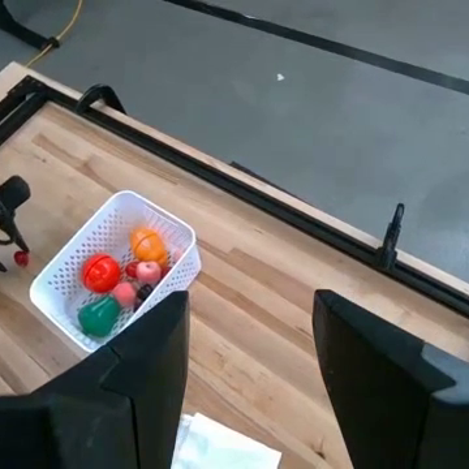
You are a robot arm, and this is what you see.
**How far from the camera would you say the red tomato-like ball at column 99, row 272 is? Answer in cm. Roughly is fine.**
Approximately 58 cm.

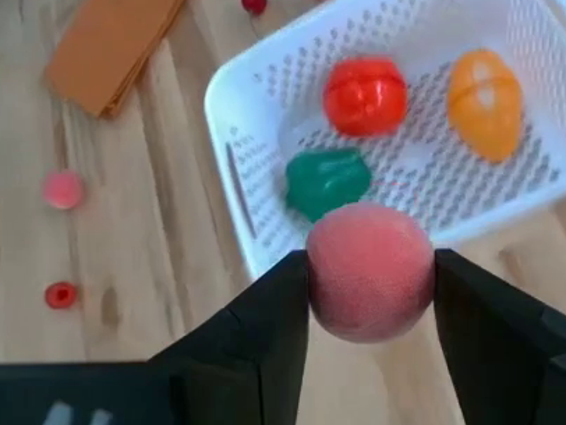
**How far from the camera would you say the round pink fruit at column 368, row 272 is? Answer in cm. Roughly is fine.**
Approximately 10 cm.

